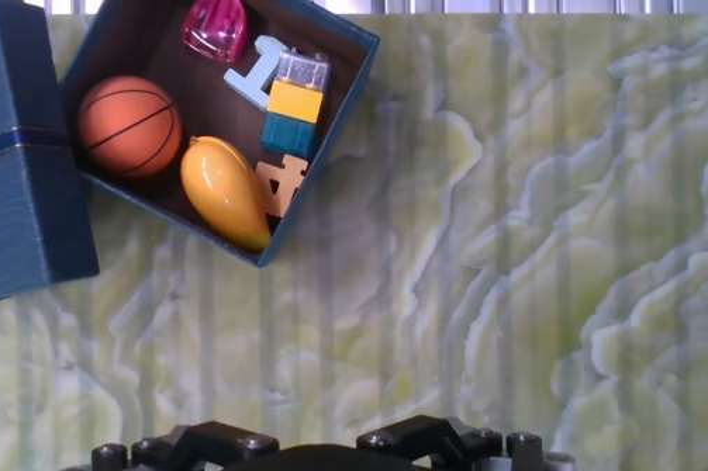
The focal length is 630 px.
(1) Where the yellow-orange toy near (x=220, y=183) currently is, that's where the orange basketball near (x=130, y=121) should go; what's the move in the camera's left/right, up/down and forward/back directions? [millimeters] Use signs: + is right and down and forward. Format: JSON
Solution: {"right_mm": 48, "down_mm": 33, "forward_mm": 23}
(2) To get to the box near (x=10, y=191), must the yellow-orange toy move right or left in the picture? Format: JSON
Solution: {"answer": "left"}
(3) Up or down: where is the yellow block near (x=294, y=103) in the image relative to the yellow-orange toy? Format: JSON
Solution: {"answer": "up"}
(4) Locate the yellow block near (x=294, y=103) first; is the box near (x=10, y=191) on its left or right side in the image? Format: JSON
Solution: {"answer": "left"}
